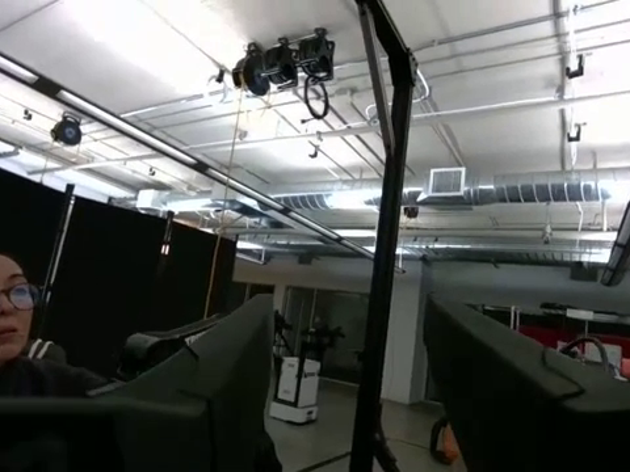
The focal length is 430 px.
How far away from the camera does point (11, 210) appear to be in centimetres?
184.2

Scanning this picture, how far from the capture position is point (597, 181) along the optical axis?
3607 mm

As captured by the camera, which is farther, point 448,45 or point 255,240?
point 255,240

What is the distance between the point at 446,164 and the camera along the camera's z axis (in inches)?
162.28

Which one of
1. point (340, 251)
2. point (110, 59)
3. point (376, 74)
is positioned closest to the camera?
point (376, 74)

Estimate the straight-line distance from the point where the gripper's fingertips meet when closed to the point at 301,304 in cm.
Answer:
539.2

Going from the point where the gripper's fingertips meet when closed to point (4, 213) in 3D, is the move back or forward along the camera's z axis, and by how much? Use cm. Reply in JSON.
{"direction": "forward", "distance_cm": 171.1}

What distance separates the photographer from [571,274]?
16.849 ft

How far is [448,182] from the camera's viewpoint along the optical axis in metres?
3.962

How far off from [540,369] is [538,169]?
4.558 meters

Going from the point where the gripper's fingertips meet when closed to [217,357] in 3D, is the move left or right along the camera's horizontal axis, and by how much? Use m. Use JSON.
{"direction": "left", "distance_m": 0.024}

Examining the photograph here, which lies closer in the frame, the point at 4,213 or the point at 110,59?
the point at 4,213

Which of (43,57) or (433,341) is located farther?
(43,57)

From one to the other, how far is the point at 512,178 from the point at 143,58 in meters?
3.211

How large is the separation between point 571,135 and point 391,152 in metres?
3.211

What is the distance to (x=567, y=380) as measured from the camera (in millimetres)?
62

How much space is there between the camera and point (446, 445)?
13.052 feet

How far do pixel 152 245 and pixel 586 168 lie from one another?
3822mm

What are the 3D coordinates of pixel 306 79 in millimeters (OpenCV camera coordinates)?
(-58, -1020, 2770)

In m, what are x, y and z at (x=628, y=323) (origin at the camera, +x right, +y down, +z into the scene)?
(2.656, 0.742, 3.636)

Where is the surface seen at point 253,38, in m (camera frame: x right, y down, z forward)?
(-0.402, -1.296, 2.782)

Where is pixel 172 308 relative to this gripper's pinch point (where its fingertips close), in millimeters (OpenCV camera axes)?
(-803, 387, 2240)

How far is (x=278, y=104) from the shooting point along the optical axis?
338.5 centimetres

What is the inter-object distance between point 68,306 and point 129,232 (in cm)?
46.9

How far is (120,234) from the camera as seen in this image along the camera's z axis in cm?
220.2

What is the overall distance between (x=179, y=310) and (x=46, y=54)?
2.203 m

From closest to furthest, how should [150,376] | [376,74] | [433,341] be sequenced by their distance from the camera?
1. [150,376]
2. [433,341]
3. [376,74]
